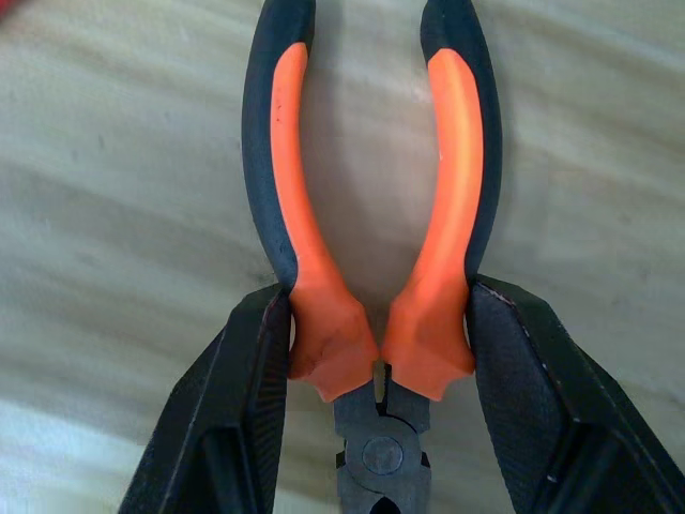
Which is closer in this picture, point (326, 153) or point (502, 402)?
point (502, 402)

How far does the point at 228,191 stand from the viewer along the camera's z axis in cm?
10.5

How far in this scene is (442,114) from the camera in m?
0.097

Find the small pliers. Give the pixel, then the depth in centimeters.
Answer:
[454, 161], 9.3 centimeters

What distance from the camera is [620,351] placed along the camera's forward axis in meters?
0.115

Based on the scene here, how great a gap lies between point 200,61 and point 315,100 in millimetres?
30

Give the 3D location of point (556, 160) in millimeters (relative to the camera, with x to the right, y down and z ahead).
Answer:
(57, -25, 111)

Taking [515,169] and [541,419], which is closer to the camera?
[541,419]

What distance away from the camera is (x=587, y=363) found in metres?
0.066

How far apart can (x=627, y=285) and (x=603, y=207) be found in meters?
0.023

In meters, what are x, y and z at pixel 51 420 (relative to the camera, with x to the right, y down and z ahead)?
(-0.073, 0.042, 0.106)

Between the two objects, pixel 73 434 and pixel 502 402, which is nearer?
pixel 502 402

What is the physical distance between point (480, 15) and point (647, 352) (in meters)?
0.102

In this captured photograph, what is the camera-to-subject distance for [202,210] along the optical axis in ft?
0.346

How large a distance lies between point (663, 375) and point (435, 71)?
105 mm

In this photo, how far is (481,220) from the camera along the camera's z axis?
0.306ft

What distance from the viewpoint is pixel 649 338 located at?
0.116m

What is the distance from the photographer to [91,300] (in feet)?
0.344
